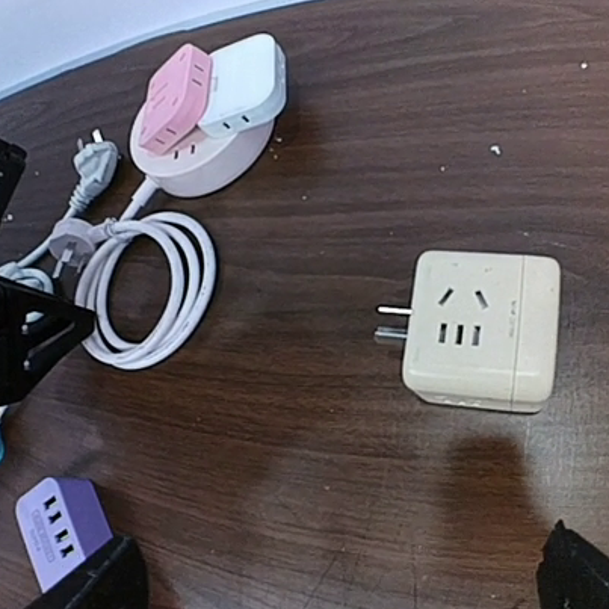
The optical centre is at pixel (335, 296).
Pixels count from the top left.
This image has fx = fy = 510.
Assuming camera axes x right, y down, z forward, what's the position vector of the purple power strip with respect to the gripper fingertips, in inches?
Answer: [-6.3, 2.9, 6.2]
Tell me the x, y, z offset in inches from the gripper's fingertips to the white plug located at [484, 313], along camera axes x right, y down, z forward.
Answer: [2.1, -1.9, 3.7]
